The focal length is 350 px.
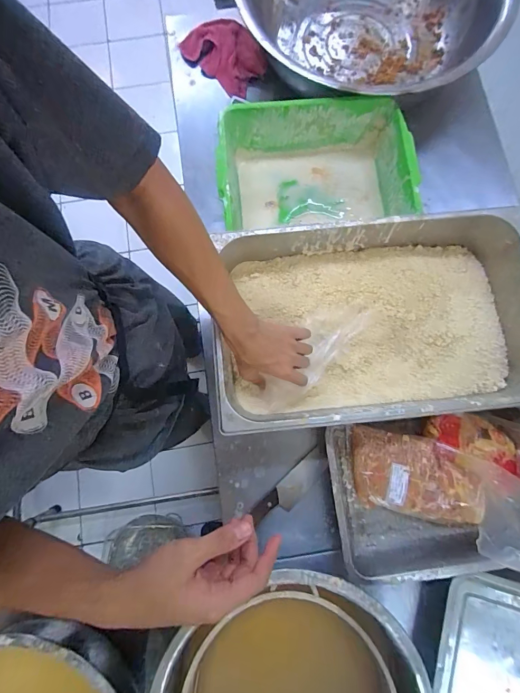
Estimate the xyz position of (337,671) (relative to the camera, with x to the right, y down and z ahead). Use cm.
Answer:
(14.8, 61.2, 67.6)

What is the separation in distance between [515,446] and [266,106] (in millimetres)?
768

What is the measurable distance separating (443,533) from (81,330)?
0.649 metres

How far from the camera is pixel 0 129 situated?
215mm

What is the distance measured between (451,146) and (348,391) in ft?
1.960

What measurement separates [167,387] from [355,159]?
621mm

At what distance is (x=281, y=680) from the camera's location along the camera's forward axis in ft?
2.196

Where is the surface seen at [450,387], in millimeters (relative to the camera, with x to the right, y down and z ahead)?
(336, 71, 610)

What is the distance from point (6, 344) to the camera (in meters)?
0.246

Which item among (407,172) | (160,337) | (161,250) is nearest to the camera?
(161,250)

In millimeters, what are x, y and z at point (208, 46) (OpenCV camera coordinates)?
(-122, -723, 811)

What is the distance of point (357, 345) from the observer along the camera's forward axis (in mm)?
669

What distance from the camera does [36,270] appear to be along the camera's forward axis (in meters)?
0.280

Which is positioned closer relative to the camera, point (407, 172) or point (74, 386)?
point (74, 386)

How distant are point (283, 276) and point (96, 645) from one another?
2.108 ft

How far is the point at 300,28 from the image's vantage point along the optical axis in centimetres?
82.7

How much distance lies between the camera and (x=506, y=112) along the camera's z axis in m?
1.514

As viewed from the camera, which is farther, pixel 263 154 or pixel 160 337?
pixel 263 154

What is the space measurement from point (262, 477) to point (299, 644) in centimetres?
37.2

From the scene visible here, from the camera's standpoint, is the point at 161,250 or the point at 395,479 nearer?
the point at 161,250

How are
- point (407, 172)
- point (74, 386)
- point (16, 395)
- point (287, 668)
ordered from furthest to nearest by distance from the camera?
point (287, 668) > point (407, 172) > point (74, 386) > point (16, 395)

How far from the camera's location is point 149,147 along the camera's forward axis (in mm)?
305

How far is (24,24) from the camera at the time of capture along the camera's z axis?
20.9cm
